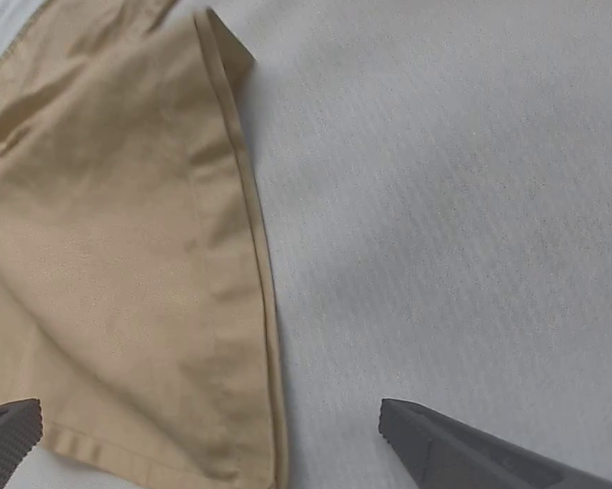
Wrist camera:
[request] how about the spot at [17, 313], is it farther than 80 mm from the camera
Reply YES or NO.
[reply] YES
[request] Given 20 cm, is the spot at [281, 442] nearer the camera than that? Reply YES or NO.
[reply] YES
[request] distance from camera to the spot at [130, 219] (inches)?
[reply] About 5.6 in from the camera.
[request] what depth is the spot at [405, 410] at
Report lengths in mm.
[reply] I'd estimate 88 mm.
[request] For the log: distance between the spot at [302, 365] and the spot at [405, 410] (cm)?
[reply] 4.0 cm
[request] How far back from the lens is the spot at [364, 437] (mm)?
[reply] Around 106 mm.
